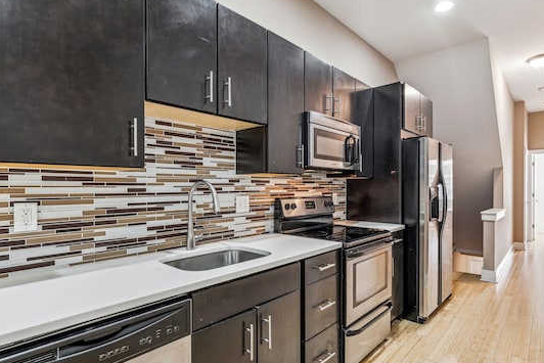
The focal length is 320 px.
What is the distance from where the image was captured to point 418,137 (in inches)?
115

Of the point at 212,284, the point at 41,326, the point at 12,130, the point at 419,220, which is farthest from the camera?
the point at 419,220

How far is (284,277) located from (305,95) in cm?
129

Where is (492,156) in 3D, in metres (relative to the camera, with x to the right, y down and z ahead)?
(2.98, -0.33, 4.26)

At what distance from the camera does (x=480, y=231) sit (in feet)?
15.5

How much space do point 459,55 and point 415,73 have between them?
525 millimetres

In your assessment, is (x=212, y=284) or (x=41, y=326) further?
(x=212, y=284)

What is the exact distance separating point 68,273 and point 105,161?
52 centimetres

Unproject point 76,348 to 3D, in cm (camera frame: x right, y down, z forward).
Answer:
(-58, 49, 98)

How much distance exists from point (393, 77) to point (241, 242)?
10.3 ft

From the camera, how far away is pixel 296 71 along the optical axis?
2.23 m

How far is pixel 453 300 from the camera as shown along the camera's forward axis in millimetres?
3441

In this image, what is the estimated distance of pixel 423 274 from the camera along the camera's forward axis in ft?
9.46

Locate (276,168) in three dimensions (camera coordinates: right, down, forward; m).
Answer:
(0.03, -0.08, 2.09)

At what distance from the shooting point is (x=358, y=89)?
115 inches

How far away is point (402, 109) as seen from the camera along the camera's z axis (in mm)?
2933

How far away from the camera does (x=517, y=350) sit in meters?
2.37

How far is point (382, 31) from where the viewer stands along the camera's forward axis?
3.33 meters

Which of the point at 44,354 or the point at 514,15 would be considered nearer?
the point at 44,354

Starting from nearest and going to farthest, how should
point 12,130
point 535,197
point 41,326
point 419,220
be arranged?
point 41,326 → point 12,130 → point 419,220 → point 535,197

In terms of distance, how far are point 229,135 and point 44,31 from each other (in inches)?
46.6

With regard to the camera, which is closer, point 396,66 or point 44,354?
point 44,354

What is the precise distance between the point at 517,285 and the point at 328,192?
2899 mm
